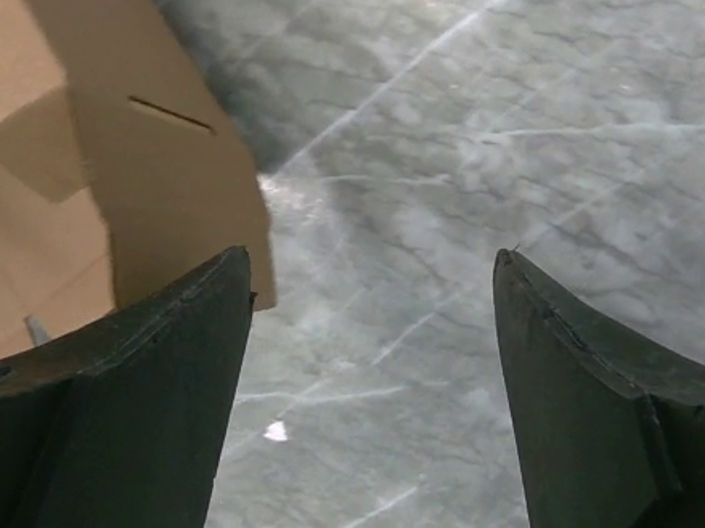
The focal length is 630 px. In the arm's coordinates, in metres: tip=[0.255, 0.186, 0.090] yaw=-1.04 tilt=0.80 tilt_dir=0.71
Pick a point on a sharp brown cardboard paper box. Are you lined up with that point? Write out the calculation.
Sharp brown cardboard paper box: at (65, 161)
Where the gripper would land if it went straight down: (419, 217)
Gap right in the image: about -0.065 m
Gap up in the image: about 0.025 m
Image right, in the arm's axes = (cos(yaw), sin(yaw)) = (cos(-1.04), sin(-1.04)) = (0.506, -0.862)
Image up, in the arm's axes = (-sin(yaw), cos(yaw)) = (0.862, 0.506)
Move = gap right * image right + gap up * image up = -0.065 * (0.506, -0.862) + 0.025 * (0.862, 0.506) = (-0.011, 0.069) m
Goal = tip + move = (0.255, 0.186) + (-0.011, 0.069) = (0.244, 0.255) m
Length of the move = sqrt((-0.011)^2 + 0.069^2) = 0.070 m
Lined up (within 0.02 m)? 0.070 >= 0.02, so no
